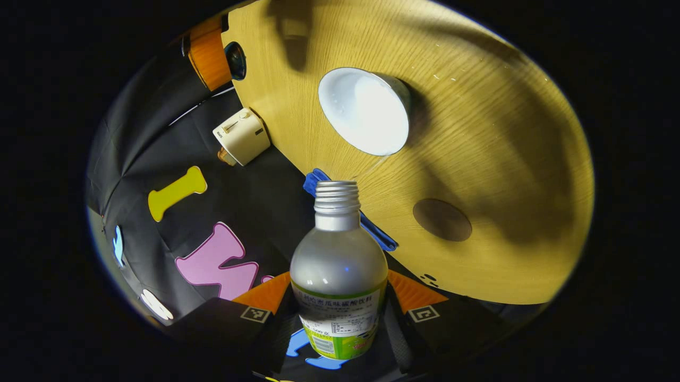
Looking at this photo, is point [414, 163] farther from the camera than point [431, 305]?
yes
Looking at this photo, is point [312, 220] farther from the camera than point [311, 310]?
yes
Looking at this photo, is point [405, 172] farther from the camera than point [434, 110]?
yes
Checking: how far is point [332, 86] from my camera right now? Measure in inches. Roughly is fine.
about 4 inches
What's the length of the vector from point [312, 220] to point [405, 172]? Measure in inches. Roughly is fine.
about 16 inches
What's the spatial distance between point [434, 110] and point [332, 86]? Measure in inches. Roughly is fine.
about 3 inches
